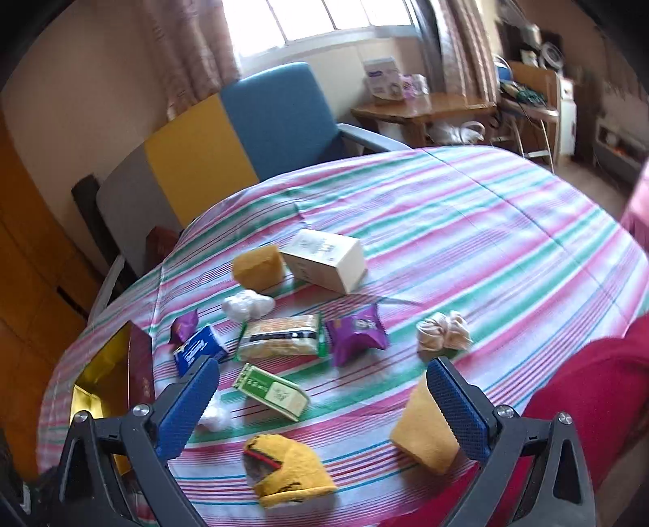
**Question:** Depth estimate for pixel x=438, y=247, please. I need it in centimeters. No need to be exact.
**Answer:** 31

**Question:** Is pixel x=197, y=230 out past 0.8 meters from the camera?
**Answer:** No.

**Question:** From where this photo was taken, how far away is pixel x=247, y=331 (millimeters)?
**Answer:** 286

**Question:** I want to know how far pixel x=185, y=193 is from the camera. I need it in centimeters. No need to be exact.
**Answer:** 85

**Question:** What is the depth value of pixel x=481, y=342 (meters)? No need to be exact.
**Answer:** 0.21

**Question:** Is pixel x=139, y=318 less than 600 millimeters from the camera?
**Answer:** Yes.

